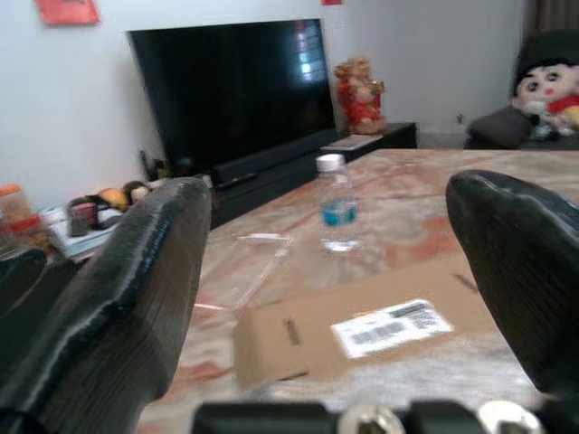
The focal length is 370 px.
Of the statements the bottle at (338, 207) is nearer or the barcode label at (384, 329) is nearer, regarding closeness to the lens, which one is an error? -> the bottle is nearer
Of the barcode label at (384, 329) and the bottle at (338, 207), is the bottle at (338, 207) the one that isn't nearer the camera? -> yes
